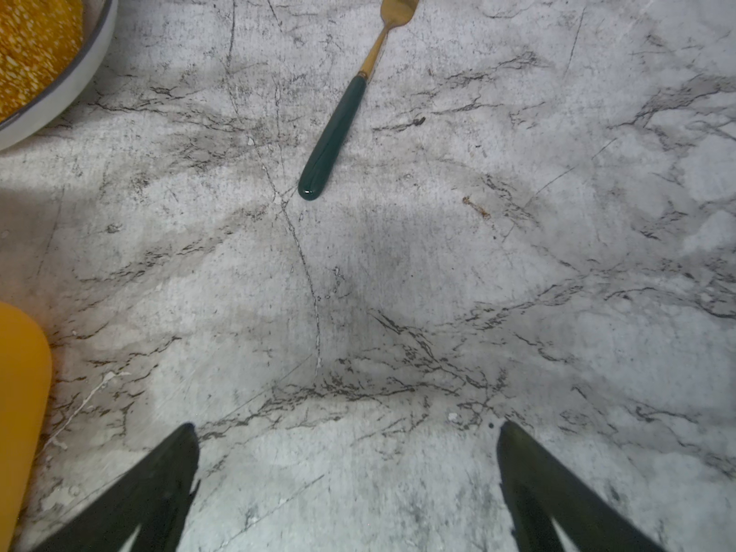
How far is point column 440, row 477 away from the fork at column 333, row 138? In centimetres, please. roughly 18.3 cm
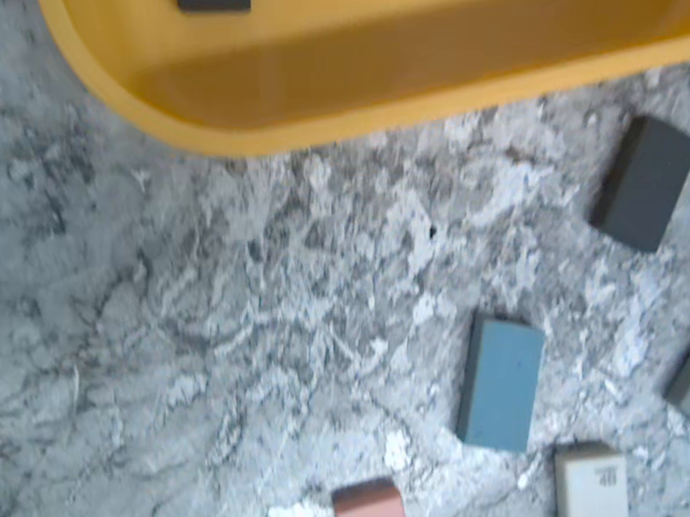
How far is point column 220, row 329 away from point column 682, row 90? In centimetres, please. roughly 19.7 cm
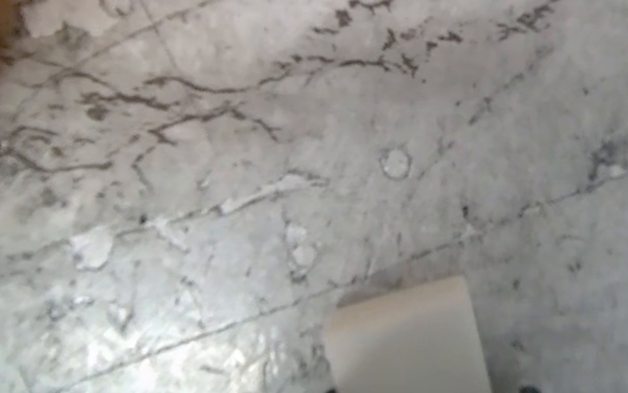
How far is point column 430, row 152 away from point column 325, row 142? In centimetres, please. roughly 1.8 cm
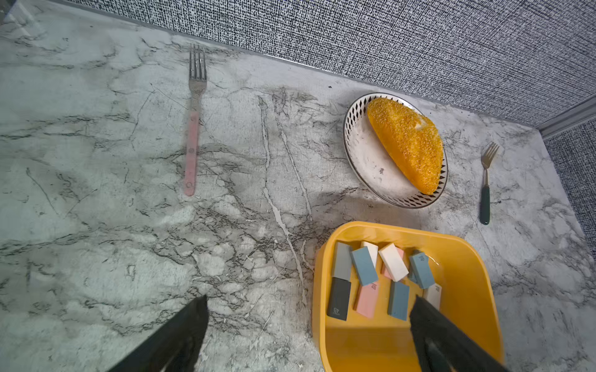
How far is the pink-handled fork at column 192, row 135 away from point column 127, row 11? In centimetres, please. roughly 22.6 cm
